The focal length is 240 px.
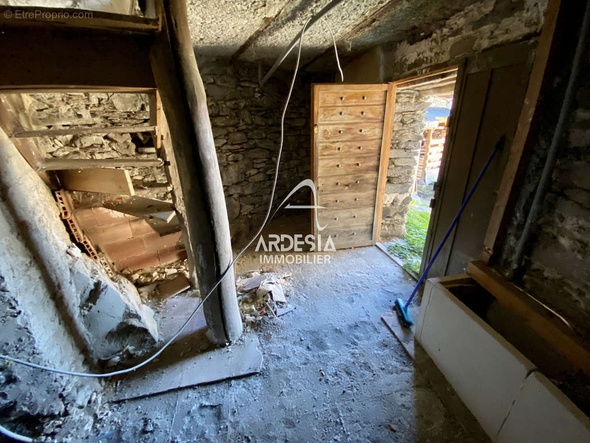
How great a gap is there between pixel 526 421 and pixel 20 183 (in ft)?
8.80

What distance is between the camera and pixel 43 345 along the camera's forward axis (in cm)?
125

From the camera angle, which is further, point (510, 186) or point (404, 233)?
point (404, 233)

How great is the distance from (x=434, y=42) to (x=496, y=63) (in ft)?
2.07

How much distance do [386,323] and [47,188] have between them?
105 inches

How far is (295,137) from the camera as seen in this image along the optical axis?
3765mm

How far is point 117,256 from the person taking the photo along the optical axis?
2.39 m

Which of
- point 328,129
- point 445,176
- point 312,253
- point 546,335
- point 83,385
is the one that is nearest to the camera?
point 546,335

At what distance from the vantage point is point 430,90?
2645mm

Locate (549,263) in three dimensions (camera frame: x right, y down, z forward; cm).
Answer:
(130, 21, 123)

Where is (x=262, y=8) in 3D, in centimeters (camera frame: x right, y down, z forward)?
(-22, -144, 164)

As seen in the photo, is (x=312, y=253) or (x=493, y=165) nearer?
(x=493, y=165)

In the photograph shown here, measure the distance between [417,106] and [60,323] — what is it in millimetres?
3607

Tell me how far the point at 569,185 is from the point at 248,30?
2398 millimetres

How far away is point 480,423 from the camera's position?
1.30 m

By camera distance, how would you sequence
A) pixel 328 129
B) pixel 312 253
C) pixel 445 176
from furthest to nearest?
pixel 312 253 → pixel 328 129 → pixel 445 176

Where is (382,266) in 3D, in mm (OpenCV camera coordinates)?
(1009, 520, 2769)

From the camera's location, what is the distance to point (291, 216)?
404 cm

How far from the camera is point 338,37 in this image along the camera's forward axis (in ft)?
7.41

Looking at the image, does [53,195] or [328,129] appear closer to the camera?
[53,195]

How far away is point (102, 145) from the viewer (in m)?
2.31

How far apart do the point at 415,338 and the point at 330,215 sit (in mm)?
1526

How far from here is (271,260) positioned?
3.03m
